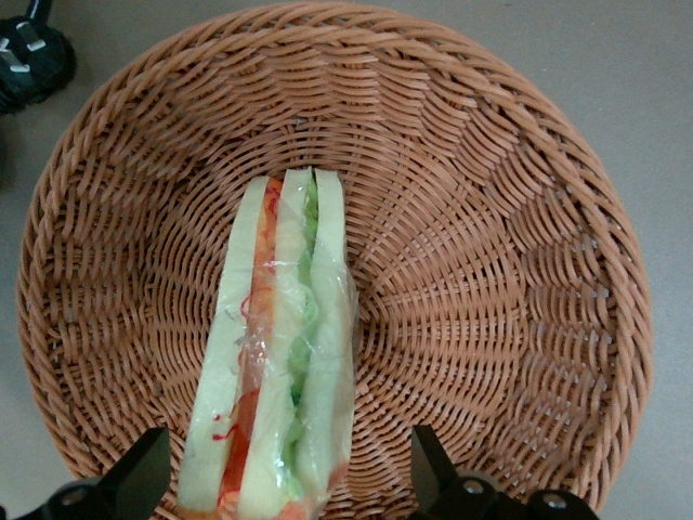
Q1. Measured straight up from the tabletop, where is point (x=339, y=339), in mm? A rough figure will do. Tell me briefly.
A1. Measured up from the tabletop, point (x=339, y=339) is at 89 millimeters.

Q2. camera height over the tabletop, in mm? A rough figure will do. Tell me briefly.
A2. The lens's height over the tabletop is 231 millimeters.

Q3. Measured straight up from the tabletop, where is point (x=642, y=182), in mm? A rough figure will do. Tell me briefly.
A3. Measured up from the tabletop, point (x=642, y=182) is at 0 millimeters.

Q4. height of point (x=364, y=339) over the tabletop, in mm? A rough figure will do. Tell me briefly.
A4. Relative to the tabletop, the height of point (x=364, y=339) is 16 millimeters.

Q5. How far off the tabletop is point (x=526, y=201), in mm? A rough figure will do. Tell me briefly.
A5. Measured up from the tabletop, point (x=526, y=201) is at 30 millimeters.

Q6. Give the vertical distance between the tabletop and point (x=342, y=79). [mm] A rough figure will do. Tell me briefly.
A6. Measured up from the tabletop, point (x=342, y=79) is at 32 millimeters.

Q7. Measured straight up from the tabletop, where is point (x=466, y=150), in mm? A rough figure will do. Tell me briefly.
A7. Relative to the tabletop, the height of point (x=466, y=150) is 25 millimeters.

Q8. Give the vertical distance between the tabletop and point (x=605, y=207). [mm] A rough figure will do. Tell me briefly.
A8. Point (x=605, y=207) is 53 millimeters above the tabletop.

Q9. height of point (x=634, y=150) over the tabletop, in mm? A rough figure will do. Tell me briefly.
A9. Relative to the tabletop, the height of point (x=634, y=150) is 0 millimeters.

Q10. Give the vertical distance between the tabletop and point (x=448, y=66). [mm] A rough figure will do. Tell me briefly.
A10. Point (x=448, y=66) is 51 millimeters above the tabletop.

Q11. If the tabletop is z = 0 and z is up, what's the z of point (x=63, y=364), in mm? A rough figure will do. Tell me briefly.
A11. Point (x=63, y=364) is 49 millimeters above the tabletop.

